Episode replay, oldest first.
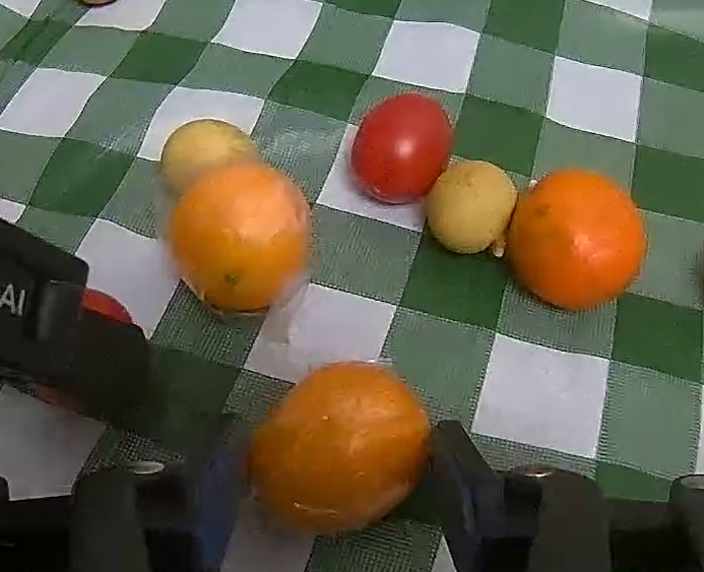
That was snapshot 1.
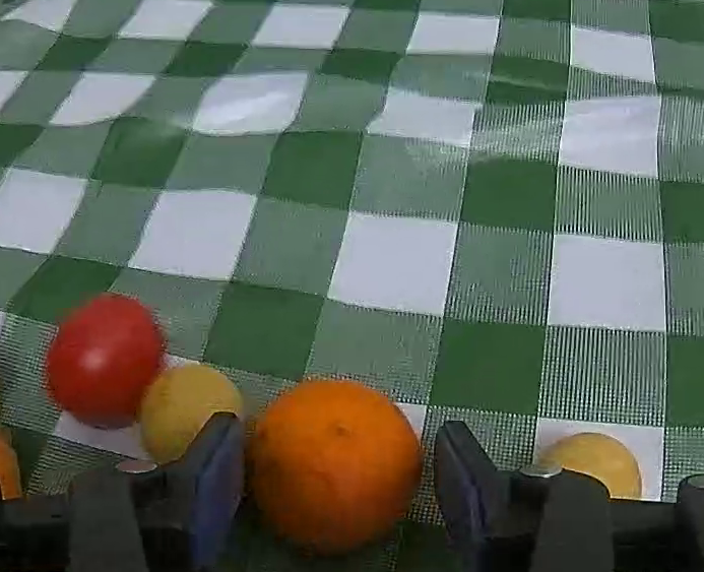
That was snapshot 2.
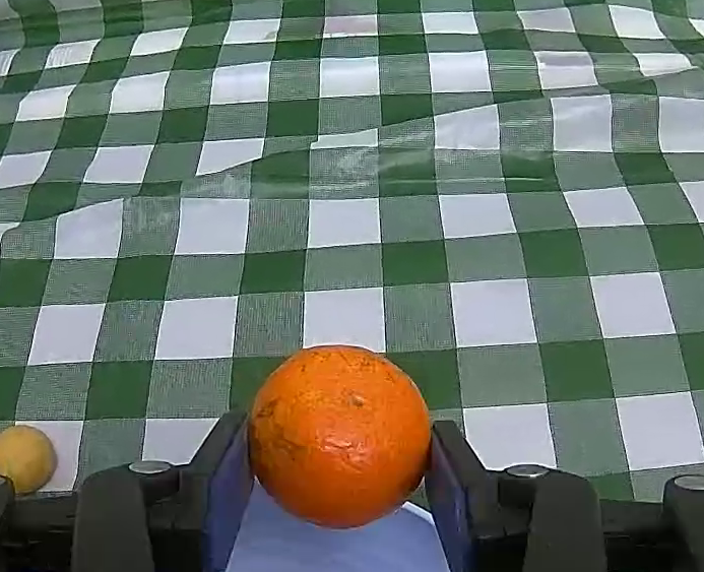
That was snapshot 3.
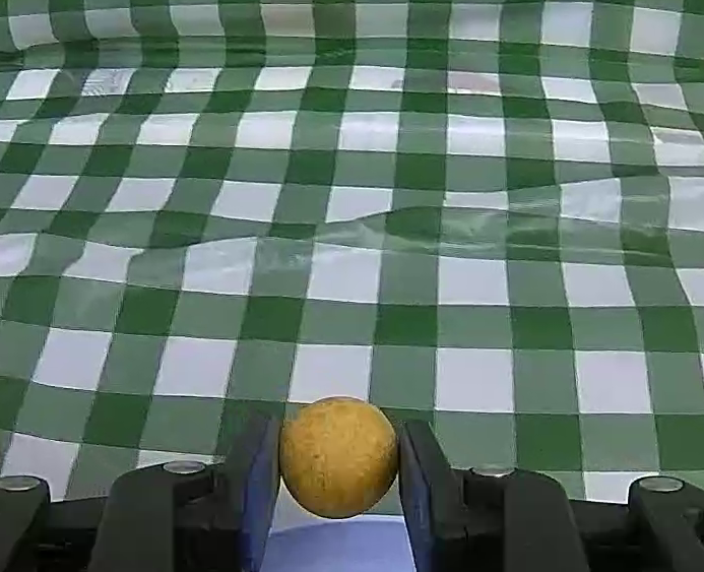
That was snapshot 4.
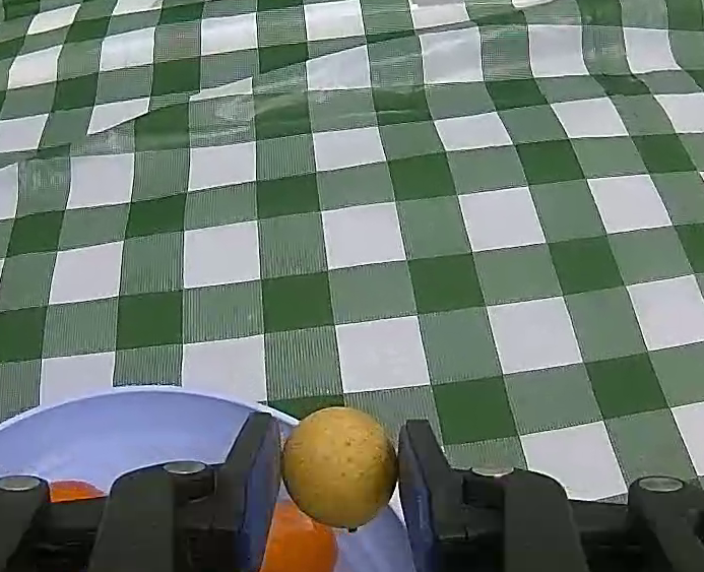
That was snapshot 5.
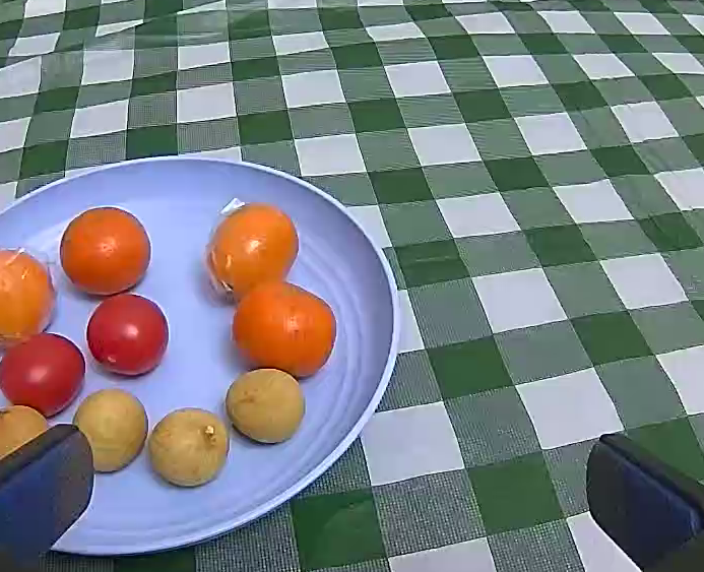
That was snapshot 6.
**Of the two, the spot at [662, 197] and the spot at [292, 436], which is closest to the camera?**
The spot at [292, 436]

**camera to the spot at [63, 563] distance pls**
About 23.2 centimeters

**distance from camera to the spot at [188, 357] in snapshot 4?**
About 34.1 centimeters

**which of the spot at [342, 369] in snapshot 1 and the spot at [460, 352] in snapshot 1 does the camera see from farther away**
The spot at [460, 352] in snapshot 1

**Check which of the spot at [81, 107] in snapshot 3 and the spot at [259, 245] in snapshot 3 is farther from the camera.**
The spot at [81, 107] in snapshot 3

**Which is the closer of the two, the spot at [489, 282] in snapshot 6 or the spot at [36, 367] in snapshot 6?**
The spot at [36, 367] in snapshot 6

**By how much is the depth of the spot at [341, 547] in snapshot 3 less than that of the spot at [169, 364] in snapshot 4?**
9.5 centimeters

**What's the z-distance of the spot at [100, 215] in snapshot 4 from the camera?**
About 40.4 centimeters

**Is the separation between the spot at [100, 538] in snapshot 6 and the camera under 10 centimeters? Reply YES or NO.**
NO

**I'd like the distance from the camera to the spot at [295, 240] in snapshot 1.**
About 19.4 centimeters

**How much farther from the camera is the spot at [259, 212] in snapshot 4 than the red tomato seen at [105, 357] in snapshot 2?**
22.8 centimeters

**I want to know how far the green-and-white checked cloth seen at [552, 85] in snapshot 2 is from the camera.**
About 25.8 centimeters

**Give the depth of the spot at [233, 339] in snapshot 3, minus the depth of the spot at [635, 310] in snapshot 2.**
11.4 centimeters

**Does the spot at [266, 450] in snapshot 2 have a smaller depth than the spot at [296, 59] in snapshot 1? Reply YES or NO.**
YES

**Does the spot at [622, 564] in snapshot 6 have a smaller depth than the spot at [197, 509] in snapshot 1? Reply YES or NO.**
NO

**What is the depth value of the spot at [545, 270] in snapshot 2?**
About 21.2 centimeters

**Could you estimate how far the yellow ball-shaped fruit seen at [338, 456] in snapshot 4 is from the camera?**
About 13.4 centimeters

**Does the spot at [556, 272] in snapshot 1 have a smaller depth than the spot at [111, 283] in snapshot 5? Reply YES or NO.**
YES

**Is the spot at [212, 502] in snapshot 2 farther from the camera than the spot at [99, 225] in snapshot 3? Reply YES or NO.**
NO

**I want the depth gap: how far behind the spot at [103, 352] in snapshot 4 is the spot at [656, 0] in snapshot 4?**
About 10.8 centimeters

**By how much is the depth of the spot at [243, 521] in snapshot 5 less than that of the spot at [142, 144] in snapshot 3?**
31.2 centimeters

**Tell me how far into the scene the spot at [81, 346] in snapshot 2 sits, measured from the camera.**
About 17.9 centimeters

